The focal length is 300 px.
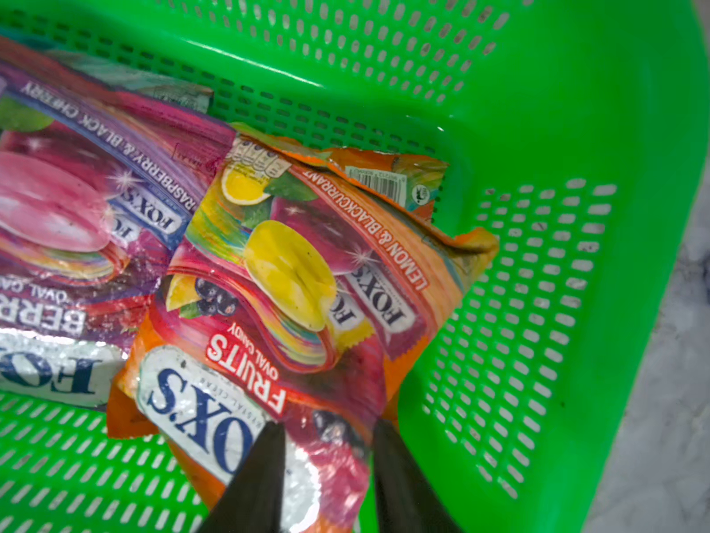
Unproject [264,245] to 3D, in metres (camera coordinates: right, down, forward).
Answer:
(-0.037, -0.008, 0.116)

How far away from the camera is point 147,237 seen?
130 millimetres

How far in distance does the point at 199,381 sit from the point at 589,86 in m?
0.19

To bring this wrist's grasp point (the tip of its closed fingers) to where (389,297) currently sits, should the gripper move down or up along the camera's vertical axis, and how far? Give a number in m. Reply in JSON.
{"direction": "up", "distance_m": 0.039}

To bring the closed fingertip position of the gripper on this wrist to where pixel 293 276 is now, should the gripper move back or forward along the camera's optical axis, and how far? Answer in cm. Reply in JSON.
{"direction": "forward", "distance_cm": 1.9}

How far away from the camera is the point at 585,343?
124 millimetres

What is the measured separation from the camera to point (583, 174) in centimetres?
13.7

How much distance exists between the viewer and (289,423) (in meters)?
0.10

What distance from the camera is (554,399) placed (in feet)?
0.42

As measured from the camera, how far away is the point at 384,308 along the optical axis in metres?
0.12

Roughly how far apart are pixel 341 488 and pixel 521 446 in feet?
0.28

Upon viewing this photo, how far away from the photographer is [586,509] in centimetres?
12.2

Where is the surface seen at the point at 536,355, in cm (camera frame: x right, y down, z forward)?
(8.0, 3.7, 14.1)

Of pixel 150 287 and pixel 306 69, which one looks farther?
pixel 306 69

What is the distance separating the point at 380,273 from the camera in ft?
0.39

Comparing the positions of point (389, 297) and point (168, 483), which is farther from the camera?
point (168, 483)

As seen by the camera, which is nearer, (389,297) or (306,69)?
(389,297)

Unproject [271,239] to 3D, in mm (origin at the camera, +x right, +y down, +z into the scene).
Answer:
(-34, -10, 117)

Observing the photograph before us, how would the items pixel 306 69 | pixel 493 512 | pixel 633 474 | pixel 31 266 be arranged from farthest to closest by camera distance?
pixel 633 474 → pixel 306 69 → pixel 493 512 → pixel 31 266

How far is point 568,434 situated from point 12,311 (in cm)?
23.6

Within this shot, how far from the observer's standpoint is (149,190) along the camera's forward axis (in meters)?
0.13

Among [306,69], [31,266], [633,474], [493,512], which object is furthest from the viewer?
[633,474]

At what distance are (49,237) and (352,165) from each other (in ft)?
0.47

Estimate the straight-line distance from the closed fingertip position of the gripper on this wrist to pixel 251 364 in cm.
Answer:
3.8

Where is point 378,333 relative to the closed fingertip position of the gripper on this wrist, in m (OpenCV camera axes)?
(0.016, -0.027, 0.020)

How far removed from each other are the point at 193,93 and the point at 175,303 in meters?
0.11

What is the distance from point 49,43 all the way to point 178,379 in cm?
18.5
